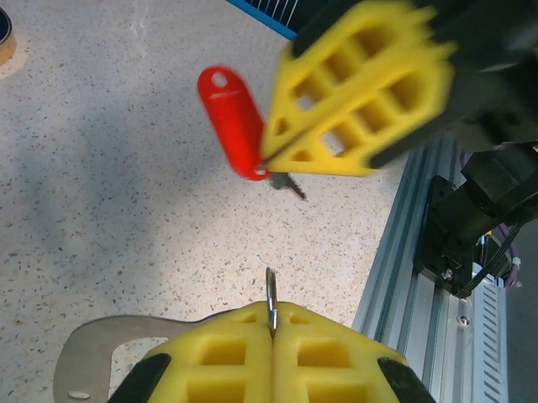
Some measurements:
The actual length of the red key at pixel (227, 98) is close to 4.6 cm.
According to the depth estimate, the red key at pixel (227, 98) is 11.8 cm from the camera.
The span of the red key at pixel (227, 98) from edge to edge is 1.7 cm.
